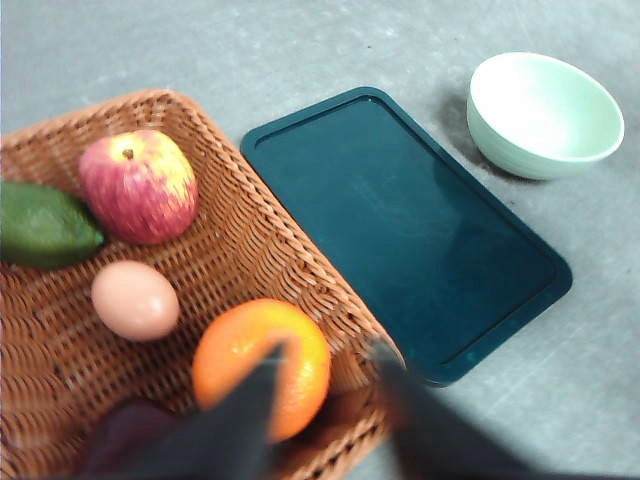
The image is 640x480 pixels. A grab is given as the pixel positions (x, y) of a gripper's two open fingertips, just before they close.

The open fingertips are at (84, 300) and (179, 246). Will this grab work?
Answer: No

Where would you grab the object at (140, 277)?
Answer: [[94, 342], [187, 285]]

